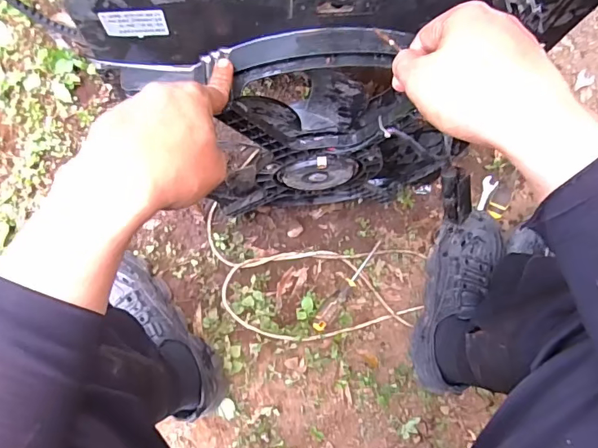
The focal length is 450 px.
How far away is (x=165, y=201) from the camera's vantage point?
10.43 inches

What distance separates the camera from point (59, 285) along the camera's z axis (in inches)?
8.82

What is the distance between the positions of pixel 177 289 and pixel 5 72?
0.46 metres

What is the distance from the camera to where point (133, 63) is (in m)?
0.40

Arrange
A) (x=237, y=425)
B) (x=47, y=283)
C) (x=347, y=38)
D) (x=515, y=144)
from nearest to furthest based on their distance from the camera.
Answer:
1. (x=47, y=283)
2. (x=515, y=144)
3. (x=347, y=38)
4. (x=237, y=425)

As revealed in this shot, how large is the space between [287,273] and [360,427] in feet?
0.92

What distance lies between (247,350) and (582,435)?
0.53 m

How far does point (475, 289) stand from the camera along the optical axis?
702mm

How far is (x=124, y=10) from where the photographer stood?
345mm

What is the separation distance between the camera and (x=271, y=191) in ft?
1.99

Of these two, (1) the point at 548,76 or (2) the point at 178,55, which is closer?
(1) the point at 548,76

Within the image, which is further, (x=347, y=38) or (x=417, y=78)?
(x=347, y=38)

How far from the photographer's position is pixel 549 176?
0.24m

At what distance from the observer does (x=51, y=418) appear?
22.7 centimetres

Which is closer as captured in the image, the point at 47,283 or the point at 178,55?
the point at 47,283

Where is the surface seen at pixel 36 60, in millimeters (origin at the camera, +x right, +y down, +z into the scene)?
(-434, -272, 741)

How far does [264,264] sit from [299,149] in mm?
326

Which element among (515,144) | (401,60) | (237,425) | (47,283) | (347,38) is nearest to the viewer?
(47,283)

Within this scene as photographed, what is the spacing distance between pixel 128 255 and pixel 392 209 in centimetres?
44.4

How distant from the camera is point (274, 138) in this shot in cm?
45.5

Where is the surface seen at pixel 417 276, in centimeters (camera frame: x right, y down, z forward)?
(20.5, 9.1, 78.4)

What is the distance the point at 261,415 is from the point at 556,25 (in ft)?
2.17

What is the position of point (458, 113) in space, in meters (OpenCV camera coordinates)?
(0.096, -0.066, 0.269)
